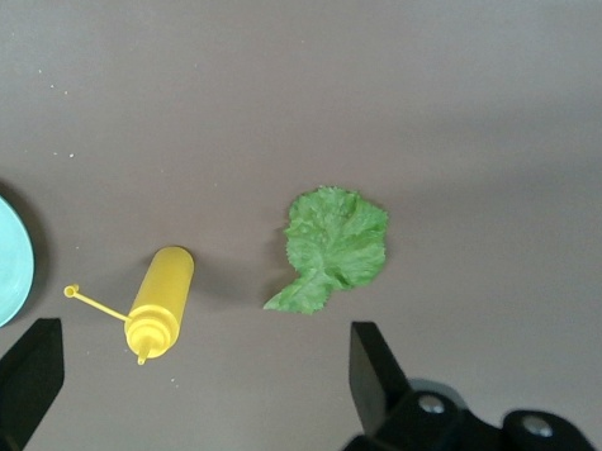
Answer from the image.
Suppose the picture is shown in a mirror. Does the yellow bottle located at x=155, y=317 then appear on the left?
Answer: no
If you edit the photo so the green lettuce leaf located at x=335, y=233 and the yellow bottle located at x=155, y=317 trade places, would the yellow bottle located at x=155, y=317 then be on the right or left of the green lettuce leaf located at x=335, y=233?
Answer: right
